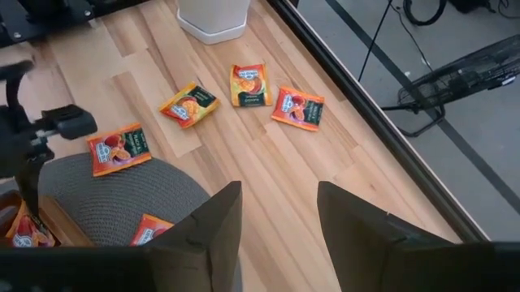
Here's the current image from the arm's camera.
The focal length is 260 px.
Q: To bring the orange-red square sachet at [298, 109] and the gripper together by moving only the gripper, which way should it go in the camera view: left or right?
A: right
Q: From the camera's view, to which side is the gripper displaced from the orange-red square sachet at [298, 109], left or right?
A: left
